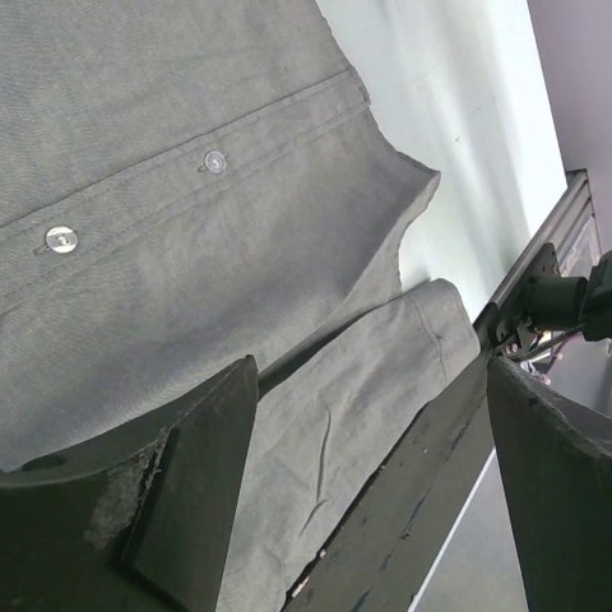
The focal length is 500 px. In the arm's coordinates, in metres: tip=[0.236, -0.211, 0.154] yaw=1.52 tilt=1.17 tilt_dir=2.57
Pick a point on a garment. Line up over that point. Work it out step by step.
Garment: at (101, 105)
Going straight down, the gripper lands at: (171, 358)
Offset right in the image ≈ -0.026 m
Offset up in the image ≈ 0.118 m
Image right, in the arm's axes = (cos(yaw), sin(yaw)) = (cos(1.52), sin(1.52)) = (0.051, 0.999)
Image up, in the arm's axes = (-sin(yaw), cos(yaw)) = (-0.999, 0.051)
Move = offset right × image right + offset up × image up = -0.026 × (0.051, 0.999) + 0.118 × (-0.999, 0.051) = (-0.119, -0.020) m
Target = tip + move = (0.236, -0.211) + (-0.119, -0.020) = (0.117, -0.231) m
Length of the move = √((-0.119)² + (-0.020)²) = 0.121 m
Lined up to begin with (within 0.02 m)? 0.121 ≥ 0.02, so no
